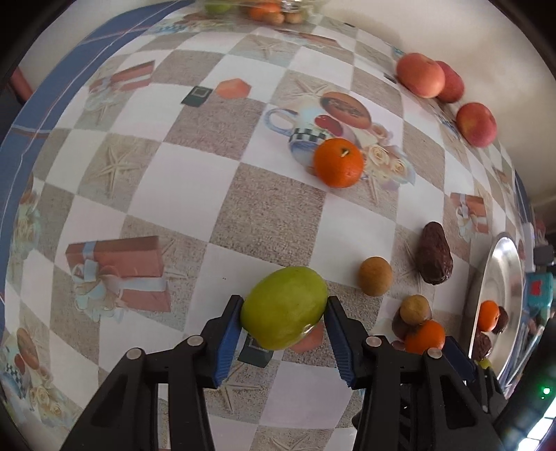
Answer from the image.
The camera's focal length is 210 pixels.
Where in 3D space is the dark wrinkled avocado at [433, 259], relative to the camera? Use the camera axes x right, y down, z forward and give the answer in cm.
Answer: [11.6, 1.2, 13.2]
